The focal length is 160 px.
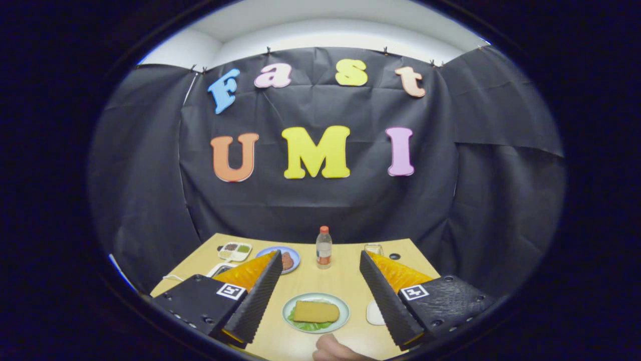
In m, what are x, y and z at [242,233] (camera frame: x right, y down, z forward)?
(-0.512, 0.351, 0.862)

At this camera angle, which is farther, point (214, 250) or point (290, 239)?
point (290, 239)

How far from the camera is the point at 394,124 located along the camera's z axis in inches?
30.69

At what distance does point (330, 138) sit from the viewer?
2.651 feet

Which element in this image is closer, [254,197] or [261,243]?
[261,243]

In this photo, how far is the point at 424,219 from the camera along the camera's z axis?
875 millimetres

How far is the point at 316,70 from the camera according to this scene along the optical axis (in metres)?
0.72

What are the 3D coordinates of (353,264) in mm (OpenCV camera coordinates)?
(122, 403, 615)

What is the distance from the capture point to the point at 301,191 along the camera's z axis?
0.87 metres

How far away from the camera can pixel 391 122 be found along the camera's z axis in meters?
0.78

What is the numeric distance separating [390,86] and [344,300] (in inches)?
47.20

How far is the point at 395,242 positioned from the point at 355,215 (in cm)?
29.1

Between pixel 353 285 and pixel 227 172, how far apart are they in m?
0.90

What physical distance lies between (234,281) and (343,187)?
808 mm

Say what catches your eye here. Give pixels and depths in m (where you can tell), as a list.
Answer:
- orange cap (324, 229): 0.548 m
- glass (373, 248)
- divided white dish (235, 251): 0.606 m
- reddish patty (288, 259): 0.615 m
- toaster (220, 269): 0.334 m
- white tray (373, 312)

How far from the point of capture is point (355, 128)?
31.28 inches

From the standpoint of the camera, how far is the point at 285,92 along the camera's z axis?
74.6 cm

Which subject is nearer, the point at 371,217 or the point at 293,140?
the point at 293,140
